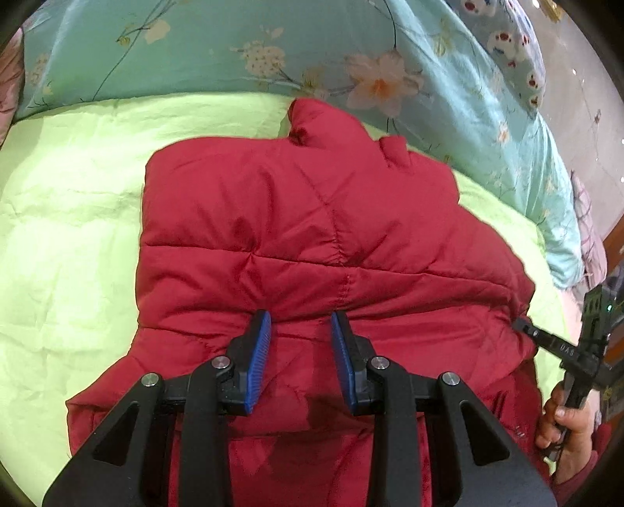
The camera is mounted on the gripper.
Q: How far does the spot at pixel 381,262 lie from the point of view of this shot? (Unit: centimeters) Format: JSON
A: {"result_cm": 11.9}
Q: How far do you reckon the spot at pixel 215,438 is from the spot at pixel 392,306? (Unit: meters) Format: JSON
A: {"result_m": 0.107}
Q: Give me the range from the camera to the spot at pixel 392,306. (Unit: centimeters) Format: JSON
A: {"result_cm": 12.3}
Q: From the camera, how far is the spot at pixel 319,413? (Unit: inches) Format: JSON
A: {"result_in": 3.9}
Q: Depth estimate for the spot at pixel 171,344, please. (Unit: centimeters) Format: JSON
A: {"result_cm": 9.9}
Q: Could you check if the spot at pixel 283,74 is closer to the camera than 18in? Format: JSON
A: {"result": true}
